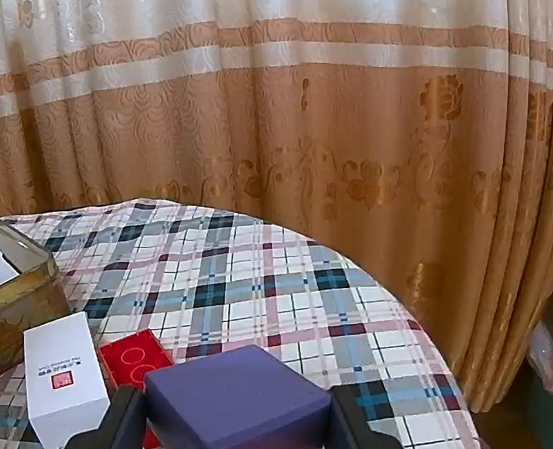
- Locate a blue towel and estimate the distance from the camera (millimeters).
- not in view
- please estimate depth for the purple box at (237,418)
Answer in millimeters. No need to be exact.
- 94 millimetres
